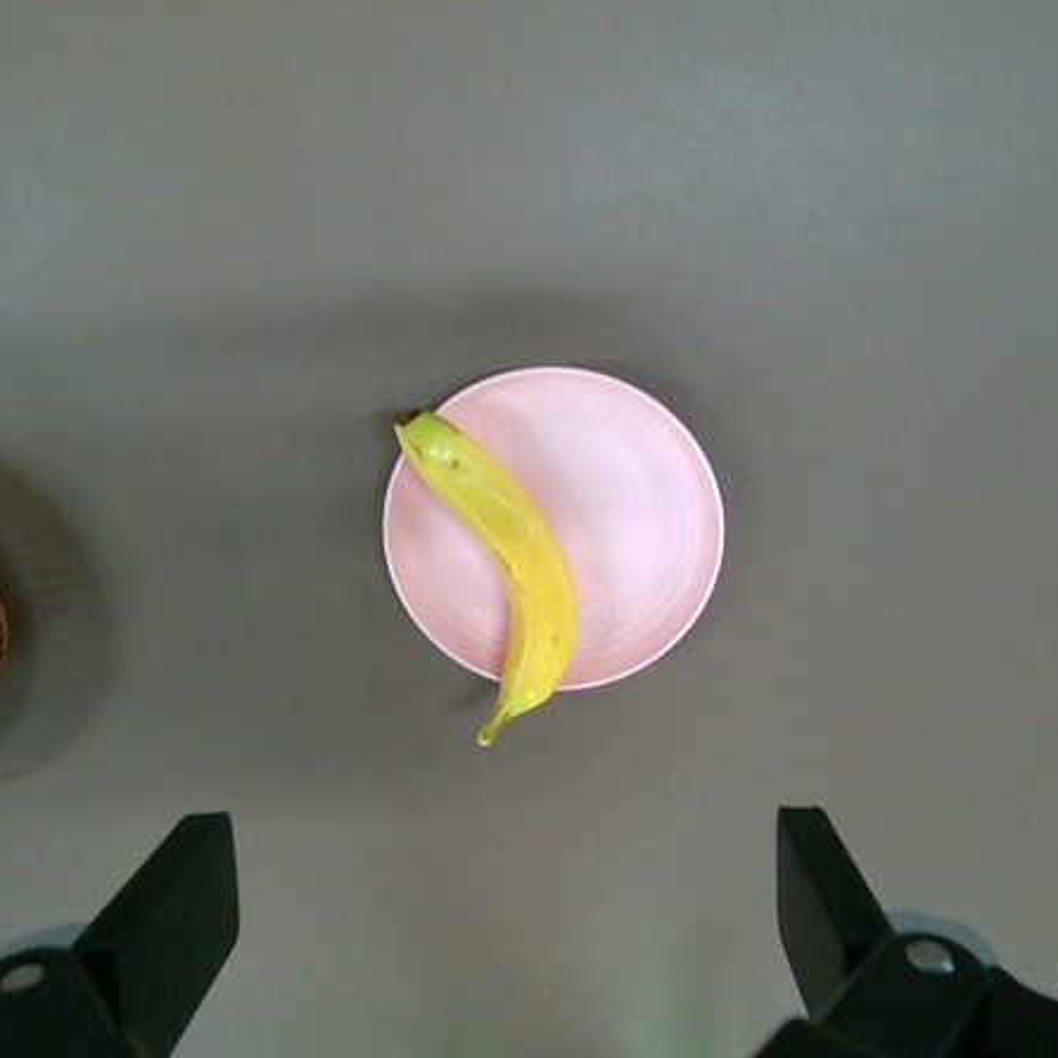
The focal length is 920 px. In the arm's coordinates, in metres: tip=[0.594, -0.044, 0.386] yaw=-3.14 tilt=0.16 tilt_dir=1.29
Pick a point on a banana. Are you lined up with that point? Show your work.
Banana: at (475, 487)
Going straight down, the gripper lands at: (572, 421)
Offset right in the picture ≈ -0.051 m
Offset up in the picture ≈ -0.027 m
Picture right, in the arm's axes = (cos(yaw), sin(yaw)) = (cos(-3.14), sin(-3.14)) = (-1.000, -0.002)
Picture up, in the arm's axes = (-sin(yaw), cos(yaw)) = (0.002, -1.000)
Move = offset right · picture right + offset up · picture up = -0.051 · (-1.000, -0.002) + (-0.027) · (0.002, -1.000) = (0.051, 0.027) m
Target = tip + move = (0.594, -0.044) + (0.051, 0.027) = (0.645, -0.017) m
Length of the move = √(0.051² + 0.027²) = 0.058 m
Lined up (within 0.02 m)? 0.058 ≥ 0.02, so no
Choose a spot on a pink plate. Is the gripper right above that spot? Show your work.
Pink plate: at (613, 466)
Going straight down, the gripper lands at: (572, 421)
Offset right in the picture ≈ 0.024 m
Offset up in the picture ≈ -0.026 m
Picture right, in the arm's axes = (cos(yaw), sin(yaw)) = (cos(-3.14), sin(-3.14)) = (-1.000, -0.002)
Picture up, in the arm's axes = (-sin(yaw), cos(yaw)) = (0.002, -1.000)
Move = offset right · picture right + offset up · picture up = 0.024 · (-1.000, -0.002) + (-0.026) · (0.002, -1.000) = (-0.024, 0.026) m
Target = tip + move = (0.594, -0.044) + (-0.024, 0.026) = (0.570, -0.018) m
Length of the move = √((-0.024)² + 0.026²) = 0.035 m
Lined up (within 0.02 m)? 0.035 ≥ 0.02, so no
